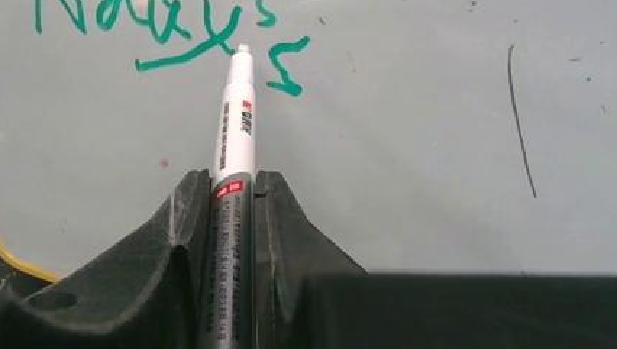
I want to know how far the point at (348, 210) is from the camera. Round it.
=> About 24 cm.
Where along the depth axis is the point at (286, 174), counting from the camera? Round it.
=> About 24 cm.
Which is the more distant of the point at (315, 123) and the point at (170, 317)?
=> The point at (315, 123).
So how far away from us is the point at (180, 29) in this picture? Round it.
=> About 23 cm.
